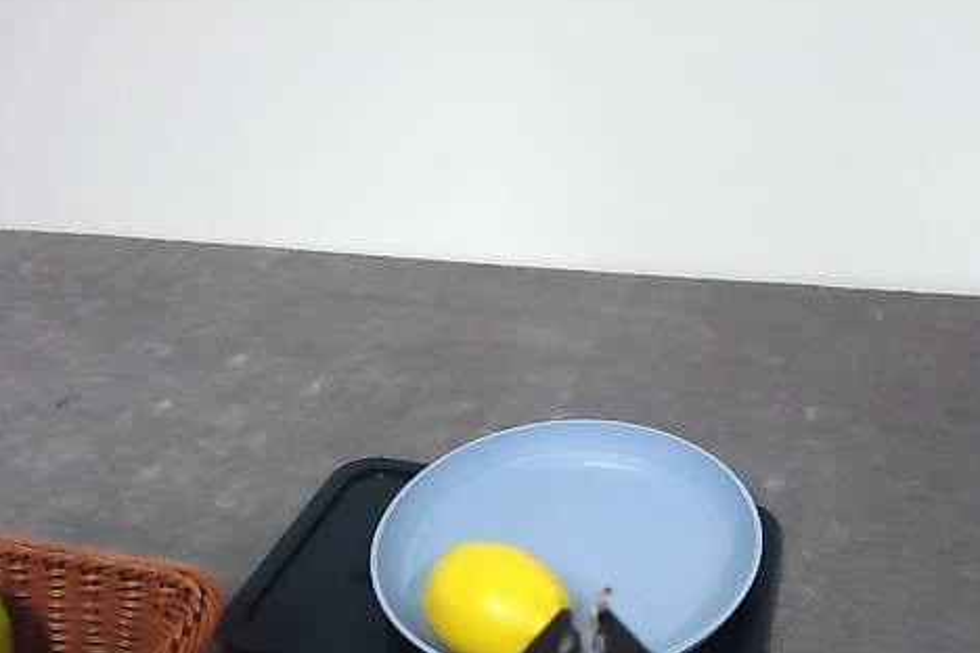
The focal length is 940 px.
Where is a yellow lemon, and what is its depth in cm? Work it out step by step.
Position in the image: (491, 595)
Edges: (444, 643), (528, 555)
Size in the image = √((528 - 444)² + (643 - 555)²) = 122 px
Real size ≈ 5.3 cm
Depth = focal length × real size / size in the image = 940 × 5.3 / 122 = 40.8 cm
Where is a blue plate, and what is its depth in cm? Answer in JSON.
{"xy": [620, 505], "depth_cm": 52.3}
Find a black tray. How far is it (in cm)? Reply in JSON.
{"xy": [304, 616], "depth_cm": 47.6}
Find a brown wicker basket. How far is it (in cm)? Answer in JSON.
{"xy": [114, 626], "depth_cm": 43.6}
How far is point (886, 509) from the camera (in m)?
0.54
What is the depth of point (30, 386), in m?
0.69
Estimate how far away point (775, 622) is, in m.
0.47
